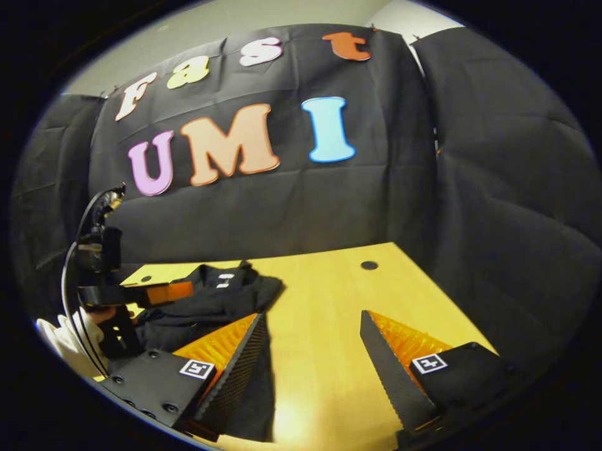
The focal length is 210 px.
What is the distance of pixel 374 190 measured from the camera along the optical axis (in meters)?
0.713

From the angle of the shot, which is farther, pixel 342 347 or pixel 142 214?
pixel 142 214

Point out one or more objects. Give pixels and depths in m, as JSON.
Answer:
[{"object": "garment", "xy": [209, 297], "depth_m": 0.472}]

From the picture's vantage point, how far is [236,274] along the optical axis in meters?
0.620

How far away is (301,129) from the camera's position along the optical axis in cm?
66.0

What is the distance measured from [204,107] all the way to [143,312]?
83.6 cm

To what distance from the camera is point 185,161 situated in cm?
69.9

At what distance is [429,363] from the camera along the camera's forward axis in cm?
5.6

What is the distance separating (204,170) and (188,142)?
0.161 m

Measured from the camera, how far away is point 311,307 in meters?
0.424

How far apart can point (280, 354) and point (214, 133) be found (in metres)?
0.810

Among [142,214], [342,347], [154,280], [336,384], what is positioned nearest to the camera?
[336,384]

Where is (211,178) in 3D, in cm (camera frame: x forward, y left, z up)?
(72.1, 33.7, 21.2)

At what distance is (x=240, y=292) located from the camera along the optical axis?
50.1 cm

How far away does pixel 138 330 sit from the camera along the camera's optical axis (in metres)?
0.319

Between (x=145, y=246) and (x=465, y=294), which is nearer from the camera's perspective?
(x=465, y=294)

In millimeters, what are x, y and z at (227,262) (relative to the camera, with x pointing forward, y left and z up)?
(767, 291, -161)

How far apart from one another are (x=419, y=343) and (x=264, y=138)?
2.479ft
